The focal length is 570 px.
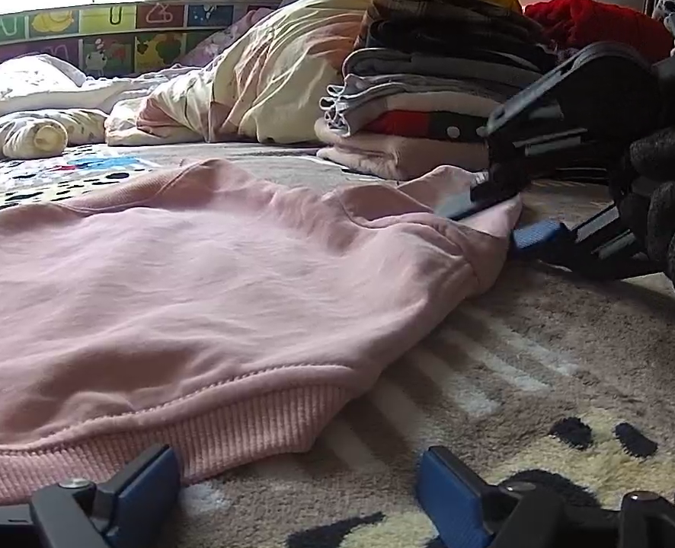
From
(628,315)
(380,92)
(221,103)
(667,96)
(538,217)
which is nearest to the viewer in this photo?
(667,96)

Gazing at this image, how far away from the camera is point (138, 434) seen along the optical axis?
0.473 feet

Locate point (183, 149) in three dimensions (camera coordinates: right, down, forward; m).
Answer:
(-0.235, -0.195, 0.842)

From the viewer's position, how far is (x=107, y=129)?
107.7 cm

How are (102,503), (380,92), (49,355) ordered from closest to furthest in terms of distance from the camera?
(102,503) < (49,355) < (380,92)

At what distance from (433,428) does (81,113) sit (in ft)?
3.974

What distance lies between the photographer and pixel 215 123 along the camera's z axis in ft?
3.004

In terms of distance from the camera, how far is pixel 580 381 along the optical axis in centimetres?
18.6

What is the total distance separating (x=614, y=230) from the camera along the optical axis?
0.265 metres

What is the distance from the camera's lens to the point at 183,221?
13.61 inches

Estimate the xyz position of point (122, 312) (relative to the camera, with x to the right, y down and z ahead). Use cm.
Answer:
(-8.7, 1.4, 21.8)

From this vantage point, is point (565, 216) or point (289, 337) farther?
point (565, 216)

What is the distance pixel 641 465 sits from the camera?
0.464 ft

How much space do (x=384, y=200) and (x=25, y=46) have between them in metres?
1.617

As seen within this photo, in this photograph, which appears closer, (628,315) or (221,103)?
(628,315)

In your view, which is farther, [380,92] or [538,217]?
[380,92]

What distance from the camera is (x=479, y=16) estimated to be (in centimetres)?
59.0

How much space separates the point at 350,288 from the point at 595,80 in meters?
0.136

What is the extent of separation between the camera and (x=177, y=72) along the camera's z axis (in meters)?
1.386

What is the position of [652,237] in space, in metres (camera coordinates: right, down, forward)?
(0.118, -0.016, 0.190)

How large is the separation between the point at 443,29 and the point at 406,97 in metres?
0.098

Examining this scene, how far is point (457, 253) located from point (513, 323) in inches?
1.73

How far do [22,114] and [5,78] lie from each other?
24.7cm
